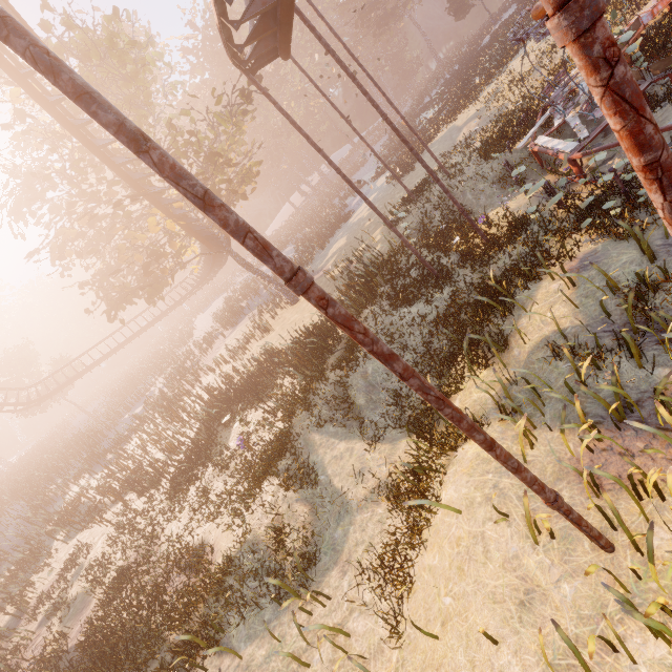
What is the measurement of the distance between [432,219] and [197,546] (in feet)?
56.5

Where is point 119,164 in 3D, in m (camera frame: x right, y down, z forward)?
(-9.17, -7.26, 14.21)

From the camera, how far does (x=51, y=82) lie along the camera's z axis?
2.02 meters

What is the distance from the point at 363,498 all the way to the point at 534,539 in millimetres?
4600

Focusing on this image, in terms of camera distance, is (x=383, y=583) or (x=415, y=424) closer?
(x=383, y=583)

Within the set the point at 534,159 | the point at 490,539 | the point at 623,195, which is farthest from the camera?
the point at 534,159

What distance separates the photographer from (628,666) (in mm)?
3617

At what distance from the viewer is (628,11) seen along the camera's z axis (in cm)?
1505

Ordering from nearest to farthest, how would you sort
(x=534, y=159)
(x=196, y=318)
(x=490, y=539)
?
(x=490, y=539) < (x=534, y=159) < (x=196, y=318)

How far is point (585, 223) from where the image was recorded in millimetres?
8648

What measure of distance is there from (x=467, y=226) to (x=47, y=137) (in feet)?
68.3

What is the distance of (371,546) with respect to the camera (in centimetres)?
741

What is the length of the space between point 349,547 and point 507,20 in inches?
1956

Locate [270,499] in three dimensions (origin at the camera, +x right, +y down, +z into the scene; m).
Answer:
(-1.96, 4.89, 10.05)

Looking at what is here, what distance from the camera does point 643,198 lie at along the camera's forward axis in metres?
7.96

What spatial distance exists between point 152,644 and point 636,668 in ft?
35.2

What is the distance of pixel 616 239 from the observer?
27.3 ft

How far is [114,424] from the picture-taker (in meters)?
30.3

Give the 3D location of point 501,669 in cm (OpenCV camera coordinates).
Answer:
(211, 426, 429)

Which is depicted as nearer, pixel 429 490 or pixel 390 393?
pixel 429 490

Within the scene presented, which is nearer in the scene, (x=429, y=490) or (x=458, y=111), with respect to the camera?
(x=429, y=490)

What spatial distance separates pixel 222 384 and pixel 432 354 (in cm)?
1513

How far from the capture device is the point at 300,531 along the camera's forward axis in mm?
8766
